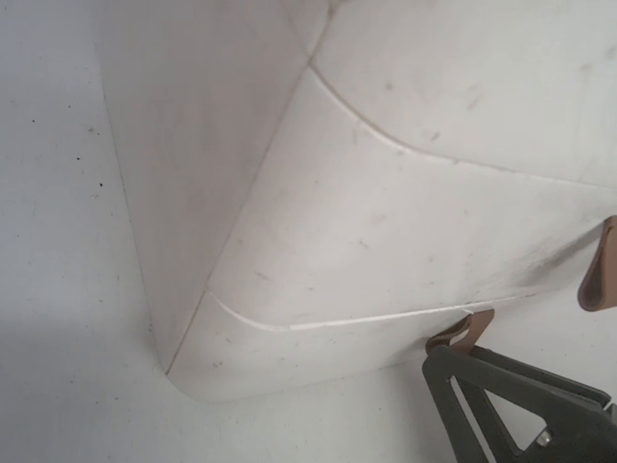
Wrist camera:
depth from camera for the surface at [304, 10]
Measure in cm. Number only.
7.4

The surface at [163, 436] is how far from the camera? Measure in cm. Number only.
17.8

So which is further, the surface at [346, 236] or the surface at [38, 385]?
surface at [38, 385]

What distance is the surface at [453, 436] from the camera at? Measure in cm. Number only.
18.6

